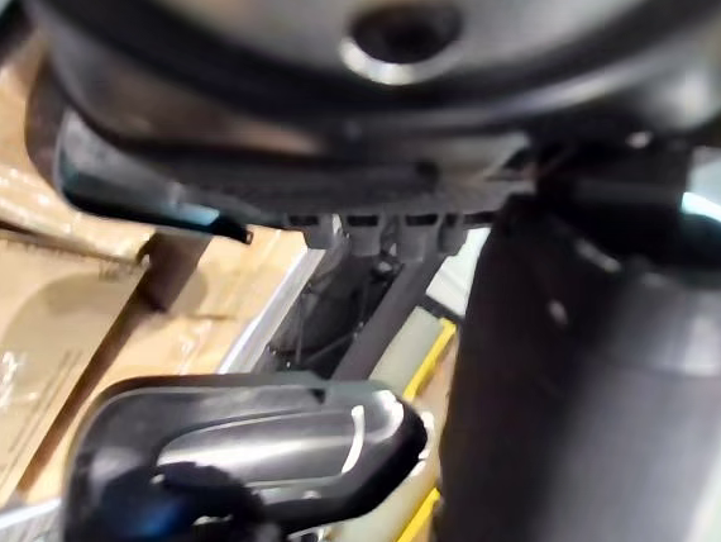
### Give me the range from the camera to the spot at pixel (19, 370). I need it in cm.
33.4 centimetres

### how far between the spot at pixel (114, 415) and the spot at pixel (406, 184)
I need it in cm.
19.7 centimetres

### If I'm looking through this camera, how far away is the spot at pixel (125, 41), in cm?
4.4 centimetres

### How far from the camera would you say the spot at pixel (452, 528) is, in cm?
7.0 centimetres

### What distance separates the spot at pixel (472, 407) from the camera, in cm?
6.4 centimetres

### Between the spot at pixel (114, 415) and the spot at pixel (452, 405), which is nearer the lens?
the spot at pixel (452, 405)

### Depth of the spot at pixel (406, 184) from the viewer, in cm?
6.2 centimetres

